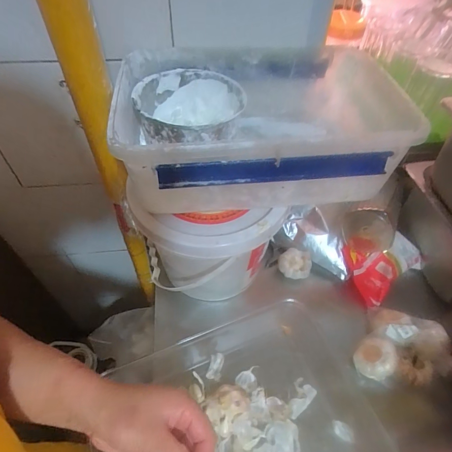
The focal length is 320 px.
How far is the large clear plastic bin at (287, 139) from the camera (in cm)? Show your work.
Endpoints: (108, 131), (429, 127)
Actual span ≈ 44.4 cm
Span in pixels = √((429 - 108)² + (131 - 127)²) = 321 px
Distance from the camera = focal length · actual span / span in pixels = 320 · 44.4 / 321 = 44.3 cm
